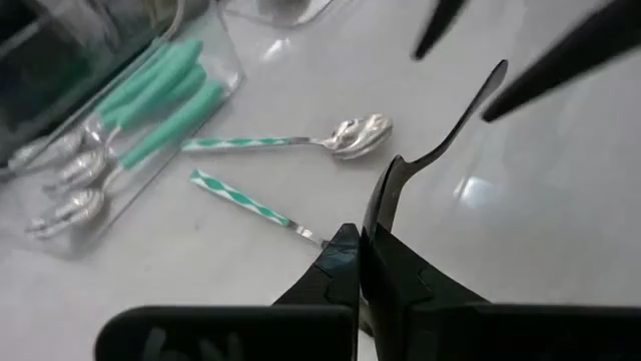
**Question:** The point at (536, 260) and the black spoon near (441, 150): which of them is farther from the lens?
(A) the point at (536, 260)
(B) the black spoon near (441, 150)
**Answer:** (B)

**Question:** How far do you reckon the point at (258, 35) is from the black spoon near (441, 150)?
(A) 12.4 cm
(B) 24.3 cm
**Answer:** (B)

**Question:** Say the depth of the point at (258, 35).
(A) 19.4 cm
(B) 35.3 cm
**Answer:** (B)

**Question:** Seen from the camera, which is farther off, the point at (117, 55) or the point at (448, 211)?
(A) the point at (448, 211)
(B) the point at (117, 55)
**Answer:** (B)

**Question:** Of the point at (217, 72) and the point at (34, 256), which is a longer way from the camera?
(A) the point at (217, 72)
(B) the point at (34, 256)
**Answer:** (A)

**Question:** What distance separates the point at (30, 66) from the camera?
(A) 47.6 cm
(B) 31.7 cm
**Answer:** (B)

